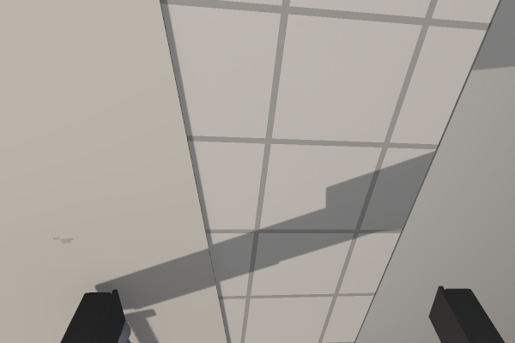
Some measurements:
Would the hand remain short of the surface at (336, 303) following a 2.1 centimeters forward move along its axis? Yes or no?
No

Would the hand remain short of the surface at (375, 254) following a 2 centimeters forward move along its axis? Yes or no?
No

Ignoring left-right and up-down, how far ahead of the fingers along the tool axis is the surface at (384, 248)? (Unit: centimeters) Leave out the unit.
0.8

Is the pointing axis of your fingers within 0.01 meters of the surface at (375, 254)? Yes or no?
No

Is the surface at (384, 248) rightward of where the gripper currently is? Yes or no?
Yes

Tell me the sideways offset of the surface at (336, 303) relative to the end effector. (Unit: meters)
right: 0.019

